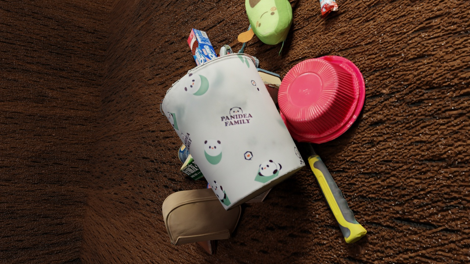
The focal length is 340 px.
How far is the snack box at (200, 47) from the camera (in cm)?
117.1
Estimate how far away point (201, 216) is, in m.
0.851
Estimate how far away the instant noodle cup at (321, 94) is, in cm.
68.1
